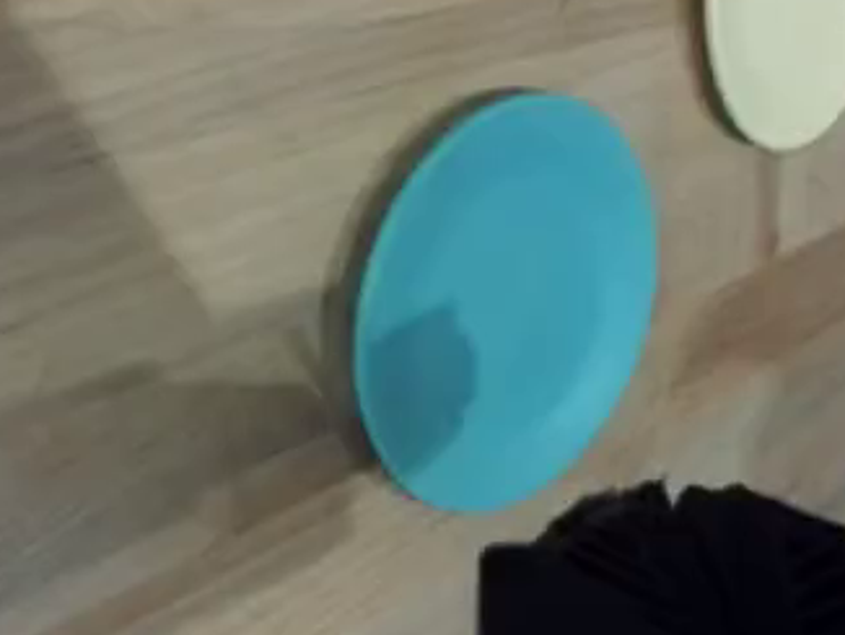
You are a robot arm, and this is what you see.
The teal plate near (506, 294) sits 256 mm from the camera.
